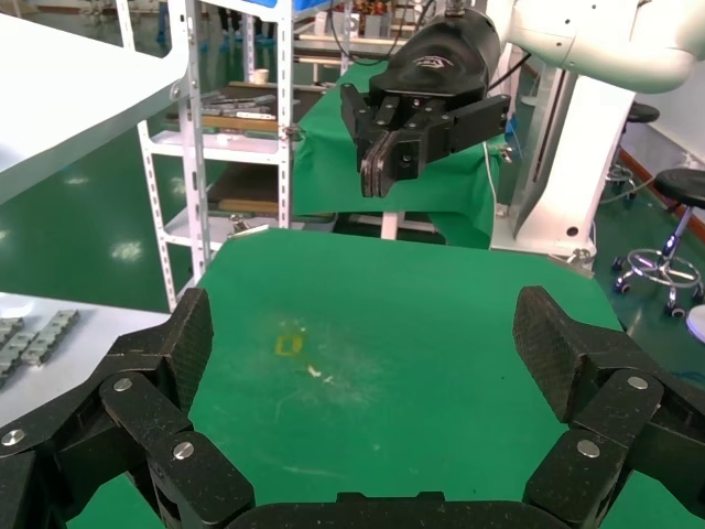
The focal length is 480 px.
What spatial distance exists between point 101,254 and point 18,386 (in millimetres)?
1655

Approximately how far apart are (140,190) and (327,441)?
8.411 feet

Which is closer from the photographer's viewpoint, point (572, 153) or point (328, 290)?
point (328, 290)

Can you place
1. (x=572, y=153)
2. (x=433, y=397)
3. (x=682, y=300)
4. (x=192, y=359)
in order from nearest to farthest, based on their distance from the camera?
1. (x=192, y=359)
2. (x=433, y=397)
3. (x=572, y=153)
4. (x=682, y=300)

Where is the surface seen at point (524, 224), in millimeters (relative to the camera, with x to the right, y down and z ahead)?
(670, -156, 1907)

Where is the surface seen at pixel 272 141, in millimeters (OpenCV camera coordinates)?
(-251, -383, 1491)

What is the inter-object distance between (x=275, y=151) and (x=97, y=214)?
147.4 centimetres

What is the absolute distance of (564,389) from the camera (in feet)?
0.422

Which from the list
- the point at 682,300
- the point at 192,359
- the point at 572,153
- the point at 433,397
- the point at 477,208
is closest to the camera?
the point at 192,359

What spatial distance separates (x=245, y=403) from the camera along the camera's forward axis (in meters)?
0.497

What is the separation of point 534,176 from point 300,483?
5.551 feet

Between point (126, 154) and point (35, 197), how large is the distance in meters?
0.711

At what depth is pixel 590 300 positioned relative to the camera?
711 mm

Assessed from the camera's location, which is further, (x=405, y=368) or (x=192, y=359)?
(x=405, y=368)

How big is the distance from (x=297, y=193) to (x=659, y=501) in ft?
3.607

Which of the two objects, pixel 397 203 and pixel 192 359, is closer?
pixel 192 359

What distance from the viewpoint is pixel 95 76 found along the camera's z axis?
1.627 ft

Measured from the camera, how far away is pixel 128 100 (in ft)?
1.480

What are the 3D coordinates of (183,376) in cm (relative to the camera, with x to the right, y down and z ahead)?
(-4.5, 3.0, 12.4)

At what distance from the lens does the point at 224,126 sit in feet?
4.919

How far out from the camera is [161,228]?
159.9cm

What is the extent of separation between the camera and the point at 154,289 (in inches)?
76.67

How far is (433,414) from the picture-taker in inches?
20.03
